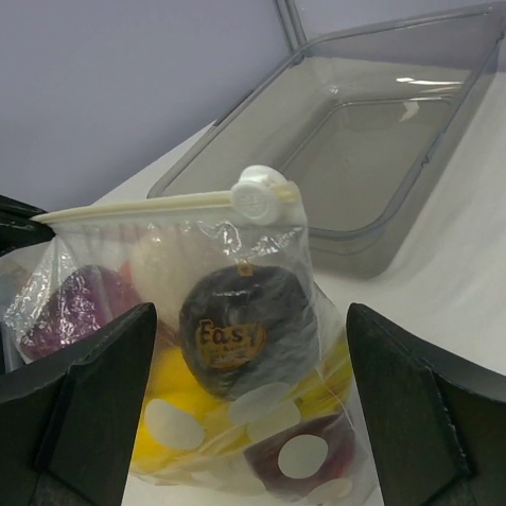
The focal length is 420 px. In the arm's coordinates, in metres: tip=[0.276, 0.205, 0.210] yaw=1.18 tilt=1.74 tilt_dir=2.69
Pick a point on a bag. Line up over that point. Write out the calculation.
Bag: pixel (251, 408)
Where the gripper would land: (254, 322)
Error right in the picture ≈ -0.018 m
Error up in the picture ≈ -0.005 m
Picture right, in the arm's axes = (cos(yaw), sin(yaw)) = (cos(1.18), sin(1.18)) = (0.381, 0.925)
Picture up, in the arm's axes = (-sin(yaw), cos(yaw)) = (-0.925, 0.381)
Move = error right × picture right + error up × picture up = -0.018 × (0.381, 0.925) + (-0.005) × (-0.925, 0.381) = (-0.002, -0.019) m
New position = tip + move = (0.276, 0.205) + (-0.002, -0.019) = (0.274, 0.186) m
Distance to move = √((-0.002)² + (-0.019)²) = 0.019 m
Already lined up (within 0.02 m)? 0.019 < 0.02, so yes
